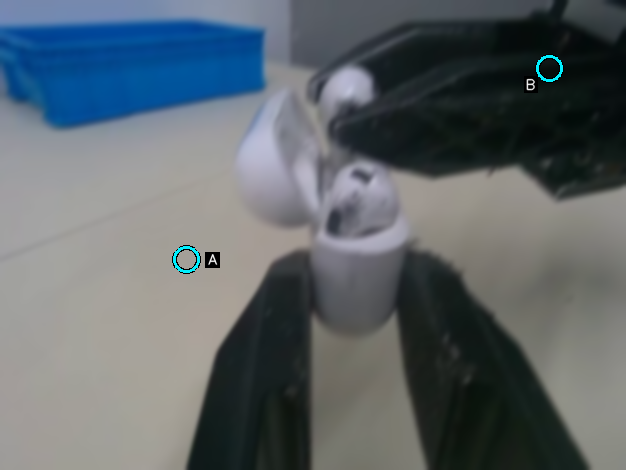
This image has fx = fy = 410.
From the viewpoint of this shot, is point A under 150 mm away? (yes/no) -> no
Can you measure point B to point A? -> roughly 205 mm
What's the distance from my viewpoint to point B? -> roughly 93 mm
